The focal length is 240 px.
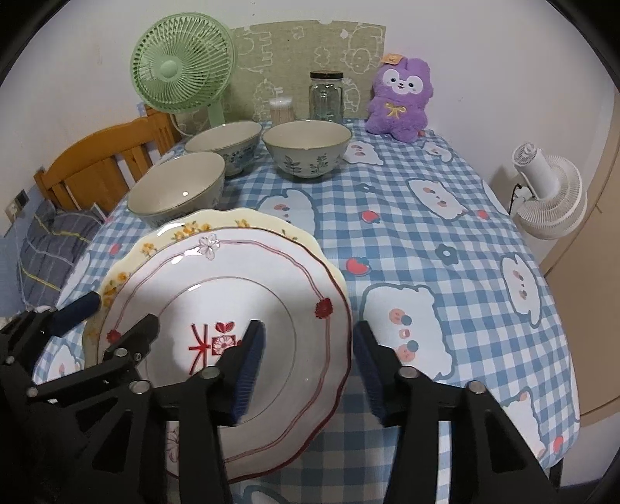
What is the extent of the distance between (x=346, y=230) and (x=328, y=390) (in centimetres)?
18.8

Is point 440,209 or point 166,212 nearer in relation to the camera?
point 166,212

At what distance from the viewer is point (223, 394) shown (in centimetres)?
6.7

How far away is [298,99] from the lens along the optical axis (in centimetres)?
48.9

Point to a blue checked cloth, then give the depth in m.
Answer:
[426,248], 0.245 m

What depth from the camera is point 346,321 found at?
137 millimetres

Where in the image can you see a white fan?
(550,197)

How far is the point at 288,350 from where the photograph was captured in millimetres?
150

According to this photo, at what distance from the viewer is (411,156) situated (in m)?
0.391

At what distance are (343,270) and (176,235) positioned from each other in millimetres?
163

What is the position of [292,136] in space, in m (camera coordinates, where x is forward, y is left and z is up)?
(0.334, 0.025, 0.203)

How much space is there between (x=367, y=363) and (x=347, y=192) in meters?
0.264

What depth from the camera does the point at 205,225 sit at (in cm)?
20.4

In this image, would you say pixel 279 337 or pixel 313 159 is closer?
pixel 279 337

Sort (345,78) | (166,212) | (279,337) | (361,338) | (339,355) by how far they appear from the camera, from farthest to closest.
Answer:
(345,78) > (166,212) > (279,337) > (339,355) > (361,338)

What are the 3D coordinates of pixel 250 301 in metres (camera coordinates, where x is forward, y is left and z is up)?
(0.175, 0.043, -0.026)

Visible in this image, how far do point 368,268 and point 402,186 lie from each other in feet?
0.577

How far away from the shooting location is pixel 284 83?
0.456 metres

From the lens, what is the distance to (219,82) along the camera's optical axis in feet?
1.008
